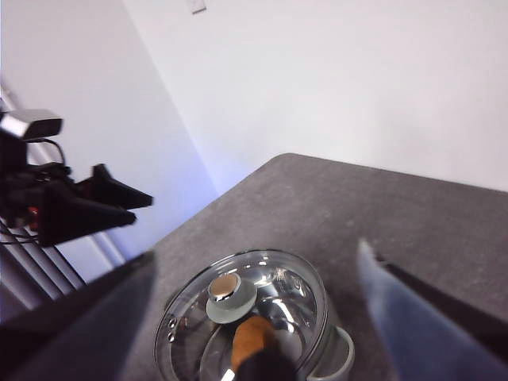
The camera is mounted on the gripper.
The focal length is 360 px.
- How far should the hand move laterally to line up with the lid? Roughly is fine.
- 10 mm to the left.
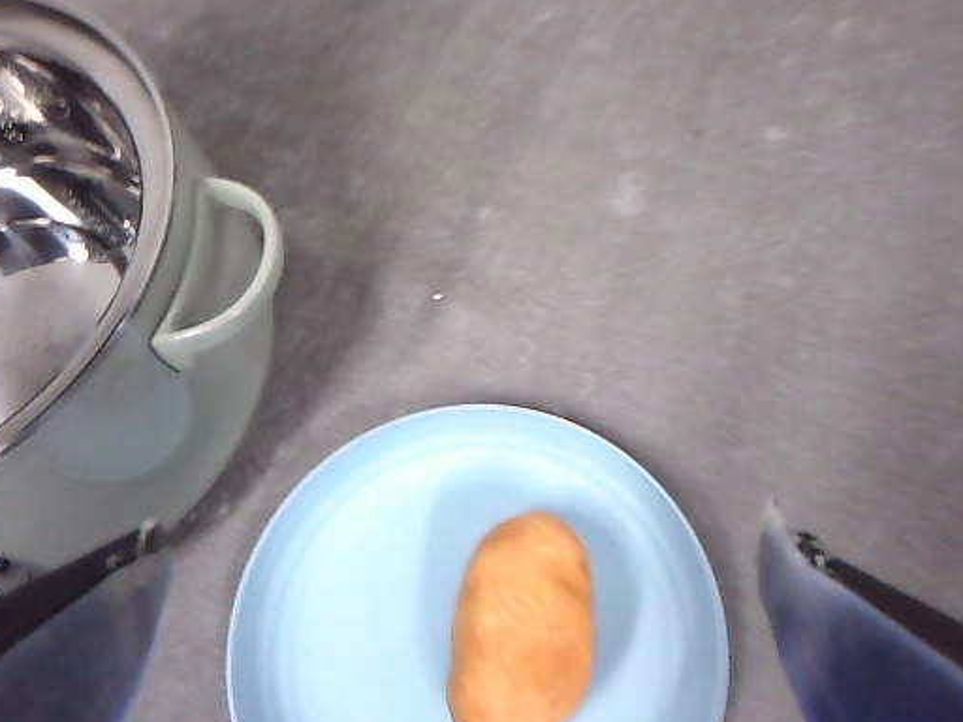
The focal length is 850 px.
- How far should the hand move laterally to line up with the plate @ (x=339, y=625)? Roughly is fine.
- 55 mm to the left.
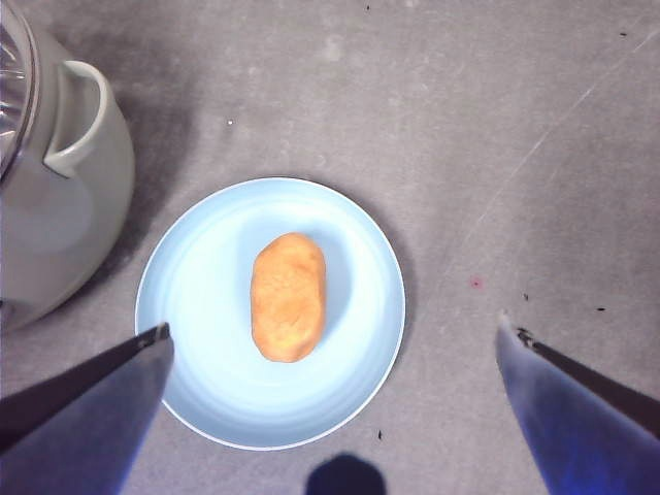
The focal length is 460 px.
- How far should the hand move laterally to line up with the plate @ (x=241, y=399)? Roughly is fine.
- 70 mm to the left.
